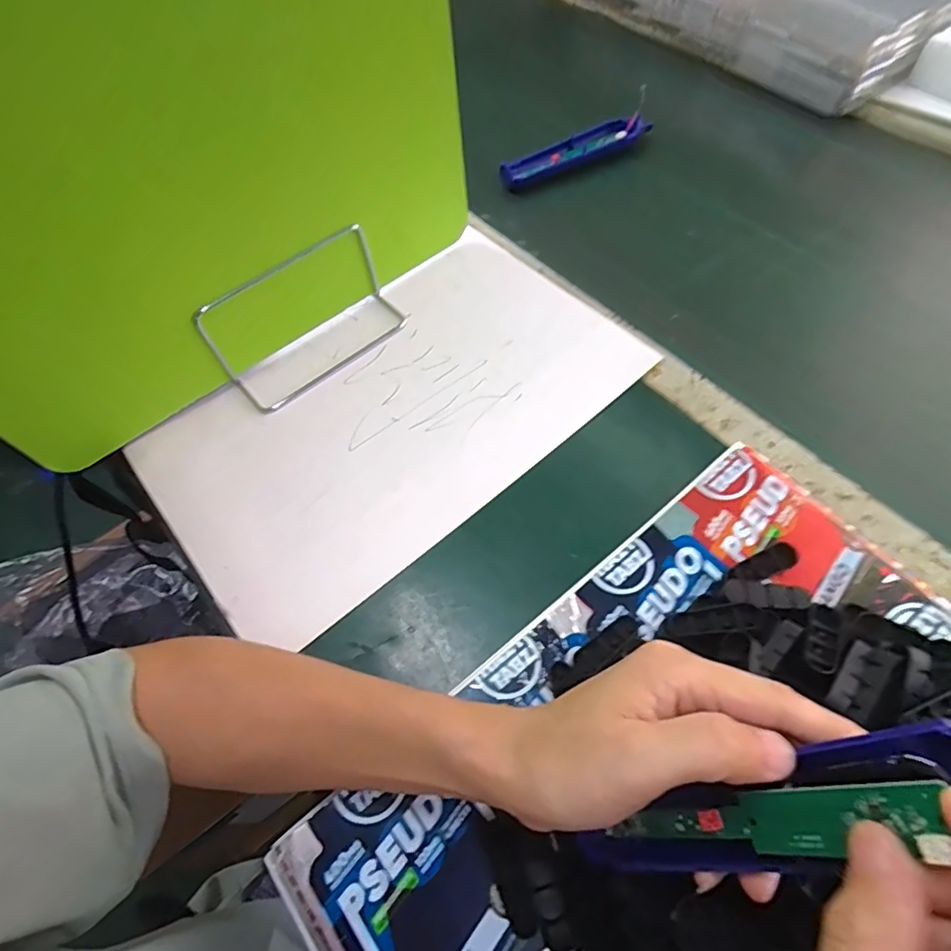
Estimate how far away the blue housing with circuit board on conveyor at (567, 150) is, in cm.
58.9
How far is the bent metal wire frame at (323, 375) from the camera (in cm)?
44.3
